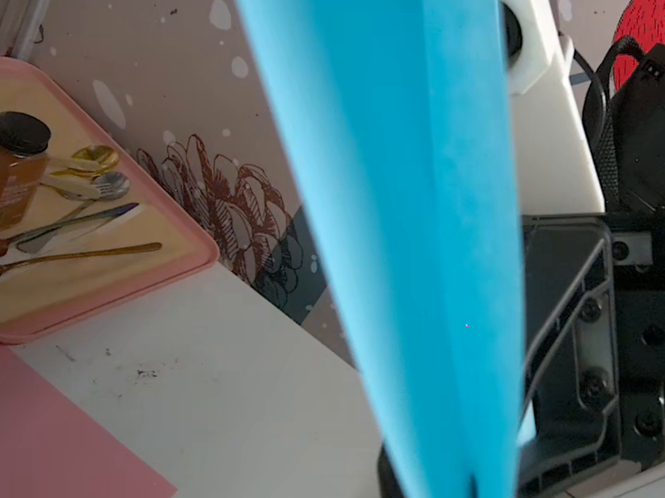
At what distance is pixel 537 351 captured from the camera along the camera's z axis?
0.12 m

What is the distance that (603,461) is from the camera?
13.0cm

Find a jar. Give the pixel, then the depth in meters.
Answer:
[3,169], 0.576 meters

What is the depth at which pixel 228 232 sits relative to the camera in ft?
2.66

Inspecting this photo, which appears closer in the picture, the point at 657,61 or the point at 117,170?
the point at 657,61

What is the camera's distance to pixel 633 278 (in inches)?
5.86

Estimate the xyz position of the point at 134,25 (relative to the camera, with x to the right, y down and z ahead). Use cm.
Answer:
(-23.9, -27.0, 75.8)

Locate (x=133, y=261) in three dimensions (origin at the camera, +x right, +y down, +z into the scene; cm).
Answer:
(-20.6, 0.8, 68.1)

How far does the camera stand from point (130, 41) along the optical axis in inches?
30.24

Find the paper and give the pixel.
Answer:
[372,60]

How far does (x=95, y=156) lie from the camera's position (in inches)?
29.66

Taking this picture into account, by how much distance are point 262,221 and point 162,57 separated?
23.1 centimetres

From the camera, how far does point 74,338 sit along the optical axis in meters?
0.59

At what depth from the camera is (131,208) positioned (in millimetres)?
730

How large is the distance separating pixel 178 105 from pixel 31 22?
21.5cm

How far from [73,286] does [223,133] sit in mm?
249

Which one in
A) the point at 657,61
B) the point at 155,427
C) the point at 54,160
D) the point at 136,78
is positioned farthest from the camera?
the point at 136,78

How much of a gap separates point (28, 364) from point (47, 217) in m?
0.17

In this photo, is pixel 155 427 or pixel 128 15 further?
pixel 128 15
